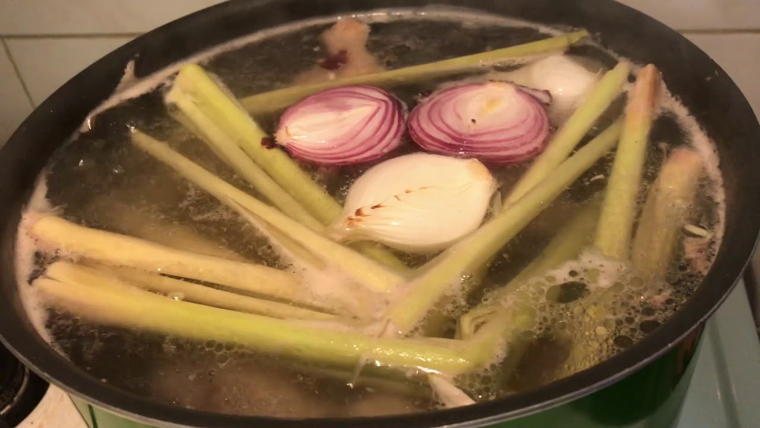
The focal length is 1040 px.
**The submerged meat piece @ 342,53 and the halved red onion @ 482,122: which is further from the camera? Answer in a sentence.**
That's the submerged meat piece.

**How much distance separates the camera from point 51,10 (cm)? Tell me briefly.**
64.1 centimetres, roughly.

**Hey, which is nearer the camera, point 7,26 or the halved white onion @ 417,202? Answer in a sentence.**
It looks like the halved white onion @ 417,202 is nearer.

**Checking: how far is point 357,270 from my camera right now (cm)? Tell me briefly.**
Around 43.1 centimetres.

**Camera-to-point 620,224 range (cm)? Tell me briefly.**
Somewhere near 43.7 centimetres.

